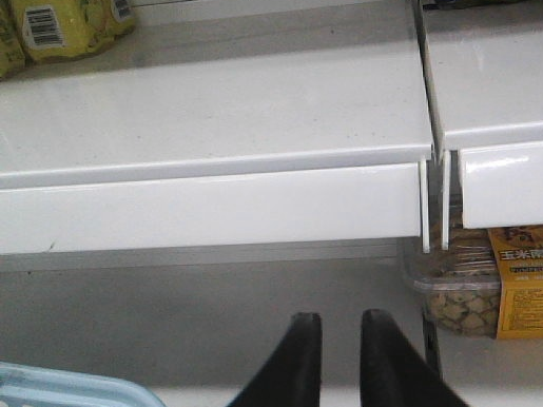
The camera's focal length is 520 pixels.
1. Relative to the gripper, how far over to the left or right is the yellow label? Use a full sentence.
Relative to the jaws, the side-to-side position of the yellow label is 6.6 in to the right.
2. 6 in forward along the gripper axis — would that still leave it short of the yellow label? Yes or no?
Yes.
